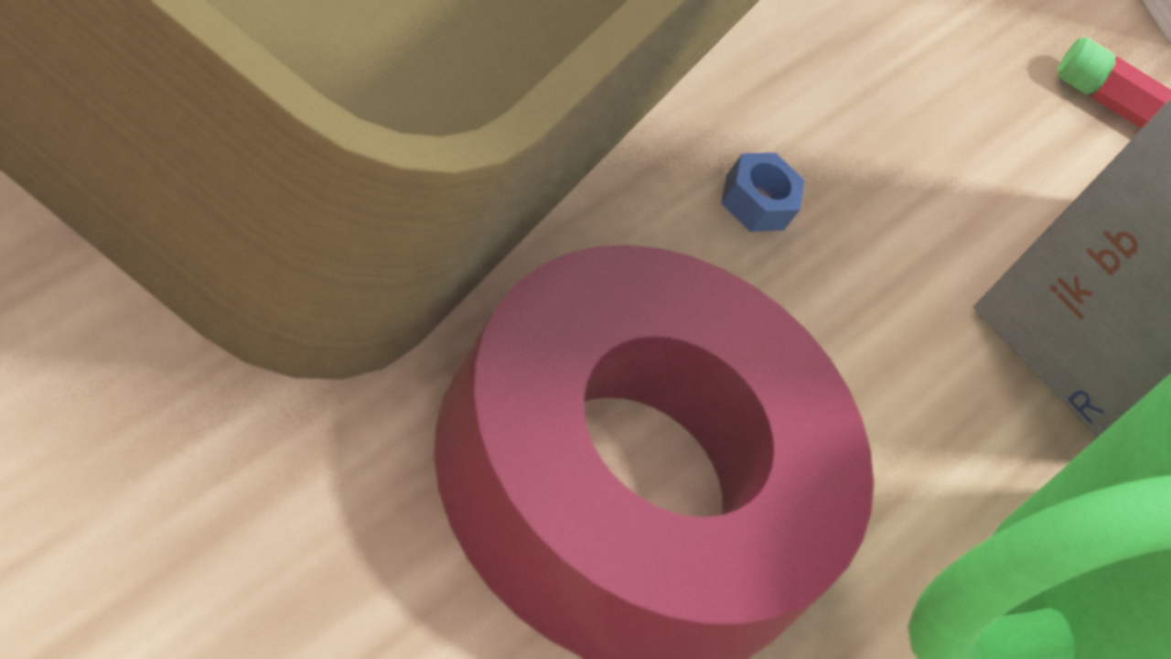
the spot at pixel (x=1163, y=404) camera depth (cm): 30.5
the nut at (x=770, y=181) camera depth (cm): 37.3
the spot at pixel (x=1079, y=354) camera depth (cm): 36.7
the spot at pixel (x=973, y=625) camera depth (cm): 28.2
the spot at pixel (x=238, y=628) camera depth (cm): 28.8
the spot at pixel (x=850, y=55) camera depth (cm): 40.6
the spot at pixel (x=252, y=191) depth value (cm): 28.5
